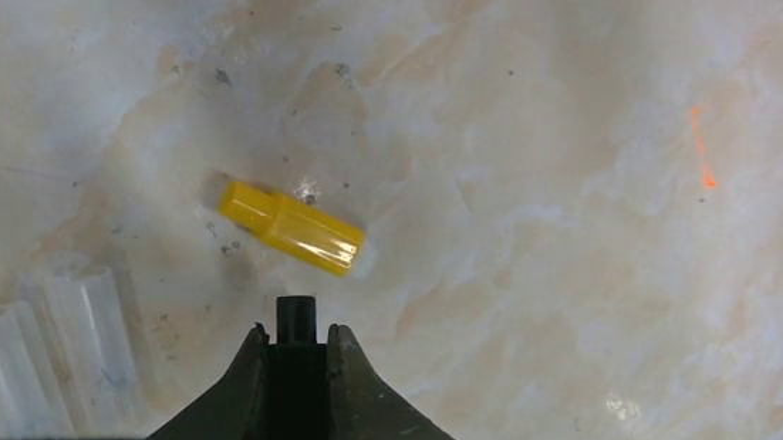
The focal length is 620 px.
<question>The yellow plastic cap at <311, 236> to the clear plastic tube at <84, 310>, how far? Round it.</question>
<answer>6 cm</answer>
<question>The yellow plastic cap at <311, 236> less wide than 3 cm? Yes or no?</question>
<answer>yes</answer>
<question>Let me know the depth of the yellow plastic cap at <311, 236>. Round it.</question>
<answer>15 cm</answer>
